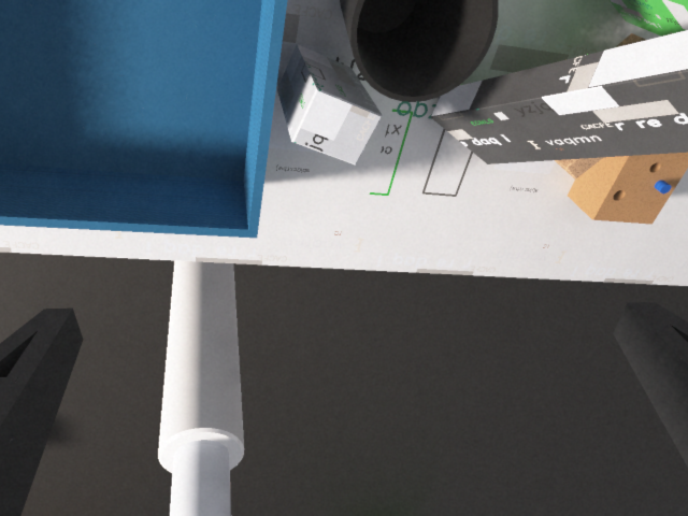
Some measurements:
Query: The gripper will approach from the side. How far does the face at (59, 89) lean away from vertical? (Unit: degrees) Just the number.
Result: 90
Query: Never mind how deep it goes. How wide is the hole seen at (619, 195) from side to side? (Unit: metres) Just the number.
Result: 0.009
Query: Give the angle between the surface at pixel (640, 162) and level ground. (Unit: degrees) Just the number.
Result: 0
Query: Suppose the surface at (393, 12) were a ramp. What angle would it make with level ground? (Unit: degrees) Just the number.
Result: 0
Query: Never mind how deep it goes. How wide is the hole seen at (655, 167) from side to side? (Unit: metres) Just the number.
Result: 0.008
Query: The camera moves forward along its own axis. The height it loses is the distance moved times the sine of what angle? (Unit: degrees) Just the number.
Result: 51
